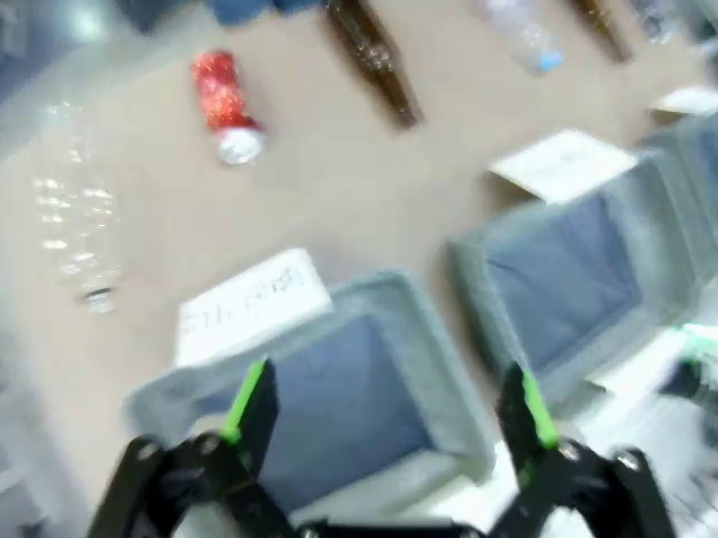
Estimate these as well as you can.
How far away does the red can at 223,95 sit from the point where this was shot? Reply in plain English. The depth of the red can at 223,95 is 42.0 centimeters.
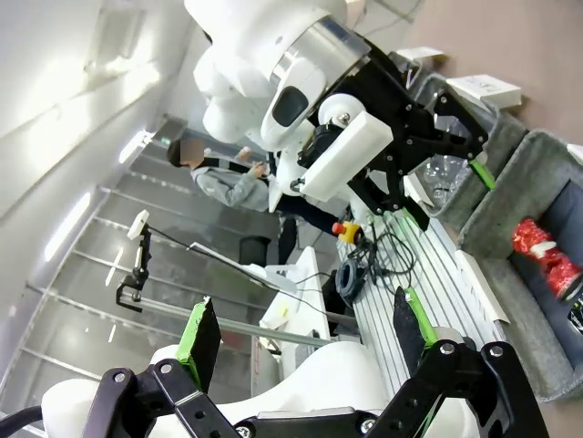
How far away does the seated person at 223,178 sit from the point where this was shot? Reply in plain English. The depth of the seated person at 223,178 is 192.5 centimeters.
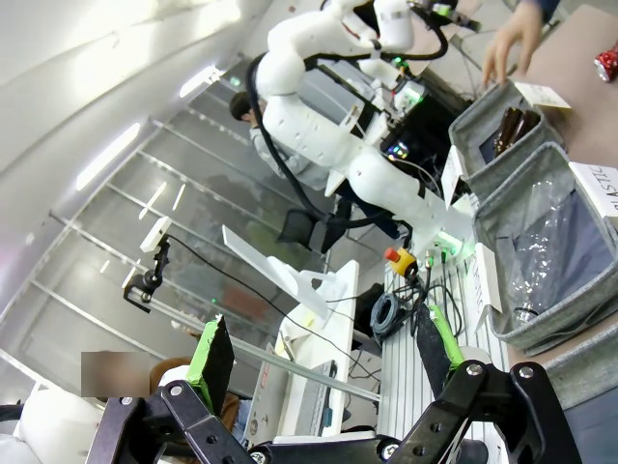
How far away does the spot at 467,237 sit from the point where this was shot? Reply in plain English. The depth of the spot at 467,237 is 75.6 centimeters.
